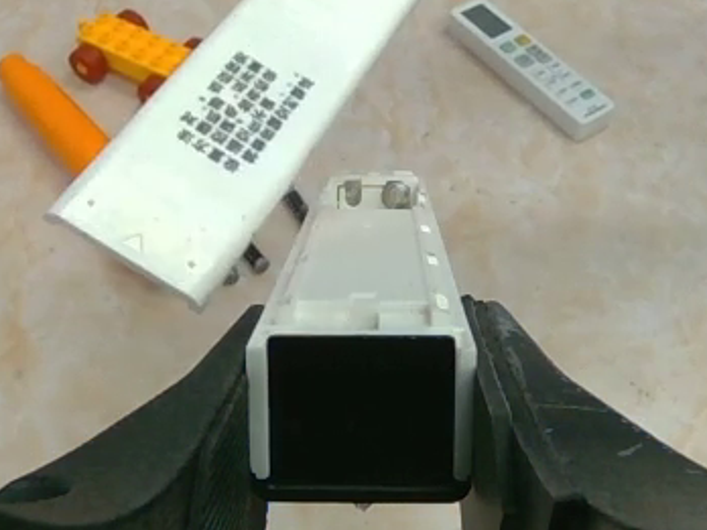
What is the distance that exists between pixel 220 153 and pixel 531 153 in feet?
1.578

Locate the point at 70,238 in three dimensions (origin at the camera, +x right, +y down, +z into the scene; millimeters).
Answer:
(-180, -17, 563)

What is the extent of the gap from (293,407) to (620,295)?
458 millimetres

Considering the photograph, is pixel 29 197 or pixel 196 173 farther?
pixel 29 197

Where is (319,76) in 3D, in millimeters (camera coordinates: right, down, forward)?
(-6, -36, 166)

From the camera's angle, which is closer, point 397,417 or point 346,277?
point 397,417

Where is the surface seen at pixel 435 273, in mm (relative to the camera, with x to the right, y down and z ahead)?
(13, 1, 134)

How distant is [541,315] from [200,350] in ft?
0.666

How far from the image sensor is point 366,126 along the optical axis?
619mm

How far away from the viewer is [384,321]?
114 mm

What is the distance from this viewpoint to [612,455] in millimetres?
85

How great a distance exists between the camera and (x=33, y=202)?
581 mm

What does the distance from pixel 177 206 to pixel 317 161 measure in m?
0.462

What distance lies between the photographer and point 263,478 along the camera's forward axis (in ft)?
0.370

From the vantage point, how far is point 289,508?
461 mm

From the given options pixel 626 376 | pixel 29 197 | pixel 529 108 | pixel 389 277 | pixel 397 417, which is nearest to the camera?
pixel 397 417

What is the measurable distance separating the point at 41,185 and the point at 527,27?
0.384 metres

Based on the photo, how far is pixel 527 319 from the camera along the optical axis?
20.77 inches

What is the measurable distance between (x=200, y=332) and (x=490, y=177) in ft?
0.718

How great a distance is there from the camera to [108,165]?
0.470ft

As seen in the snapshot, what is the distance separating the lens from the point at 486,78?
2.135 feet

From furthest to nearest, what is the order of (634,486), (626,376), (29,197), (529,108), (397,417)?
(529,108), (29,197), (626,376), (397,417), (634,486)

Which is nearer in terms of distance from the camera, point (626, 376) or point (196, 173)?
point (196, 173)
